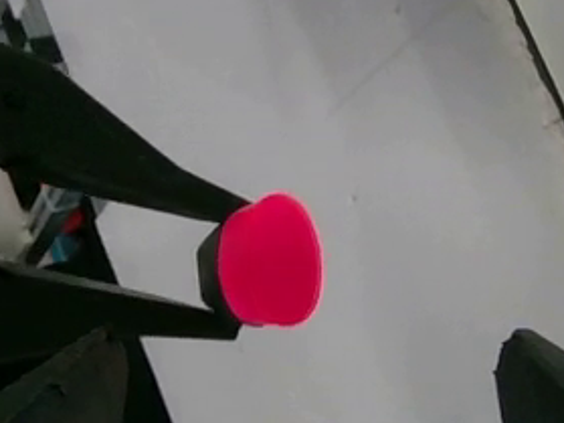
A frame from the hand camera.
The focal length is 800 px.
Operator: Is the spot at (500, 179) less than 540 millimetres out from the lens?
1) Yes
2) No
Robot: 1
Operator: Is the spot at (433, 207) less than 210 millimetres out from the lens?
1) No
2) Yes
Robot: 1
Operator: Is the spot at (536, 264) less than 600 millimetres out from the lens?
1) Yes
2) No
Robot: 1
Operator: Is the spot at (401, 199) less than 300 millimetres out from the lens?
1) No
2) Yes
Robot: 1
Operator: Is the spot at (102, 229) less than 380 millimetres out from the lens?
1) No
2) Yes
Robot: 1
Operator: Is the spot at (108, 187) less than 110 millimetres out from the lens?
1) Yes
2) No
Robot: 2
